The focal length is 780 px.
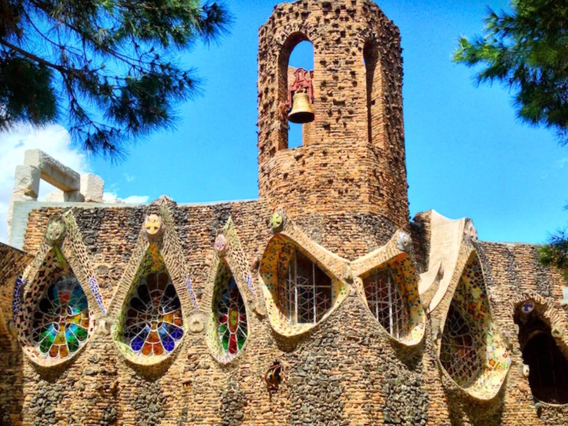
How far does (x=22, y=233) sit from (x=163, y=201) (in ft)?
7.07

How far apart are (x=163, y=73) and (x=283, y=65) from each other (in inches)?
184

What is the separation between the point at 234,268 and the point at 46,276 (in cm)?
284

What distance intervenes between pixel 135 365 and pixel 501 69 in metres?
6.22

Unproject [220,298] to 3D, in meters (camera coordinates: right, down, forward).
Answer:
(-0.90, 1.21, 11.03)

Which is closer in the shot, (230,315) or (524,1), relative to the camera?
(524,1)

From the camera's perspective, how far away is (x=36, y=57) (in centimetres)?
658

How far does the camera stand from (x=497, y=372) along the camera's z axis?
11675mm

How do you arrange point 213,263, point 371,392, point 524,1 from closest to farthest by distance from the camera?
1. point 524,1
2. point 371,392
3. point 213,263

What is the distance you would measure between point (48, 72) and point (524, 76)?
15.4 ft

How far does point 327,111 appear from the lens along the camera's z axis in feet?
35.5

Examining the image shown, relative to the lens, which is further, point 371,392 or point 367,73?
point 367,73

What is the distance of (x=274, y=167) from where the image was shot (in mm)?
10976

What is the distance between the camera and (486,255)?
41.6 ft

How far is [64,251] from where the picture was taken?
445 inches

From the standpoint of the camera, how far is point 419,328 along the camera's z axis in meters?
10.1

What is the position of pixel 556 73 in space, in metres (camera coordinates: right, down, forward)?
(2.61, -1.33, 7.43)

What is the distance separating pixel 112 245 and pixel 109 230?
25 cm

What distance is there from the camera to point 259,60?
11820mm

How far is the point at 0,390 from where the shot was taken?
1062 centimetres

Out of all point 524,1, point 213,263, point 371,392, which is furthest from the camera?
point 213,263

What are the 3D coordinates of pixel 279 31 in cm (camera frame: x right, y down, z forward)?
(-7, -268, 1147)

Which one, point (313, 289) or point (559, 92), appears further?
point (313, 289)
